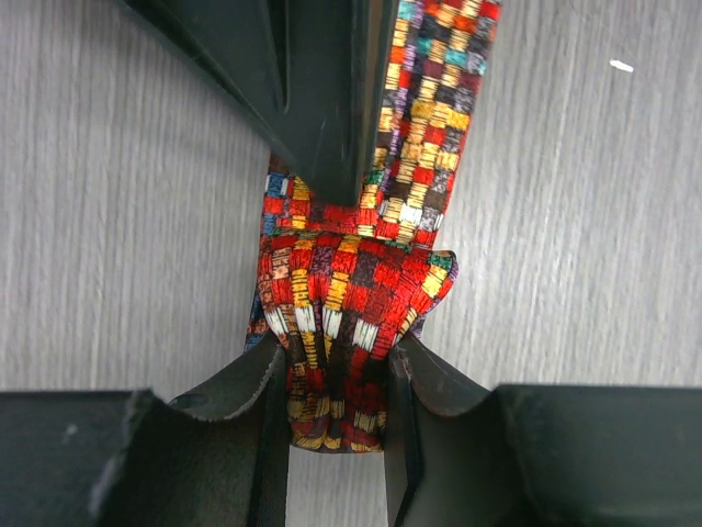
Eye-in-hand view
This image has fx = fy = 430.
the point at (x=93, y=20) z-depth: 158 millimeters
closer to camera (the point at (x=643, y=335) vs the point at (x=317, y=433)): The point at (x=317, y=433)
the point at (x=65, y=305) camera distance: 164 millimeters
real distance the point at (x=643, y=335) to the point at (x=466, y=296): 70 millimeters
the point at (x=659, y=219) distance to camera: 161 millimeters
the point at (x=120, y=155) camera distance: 161 millimeters
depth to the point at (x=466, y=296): 163 millimeters
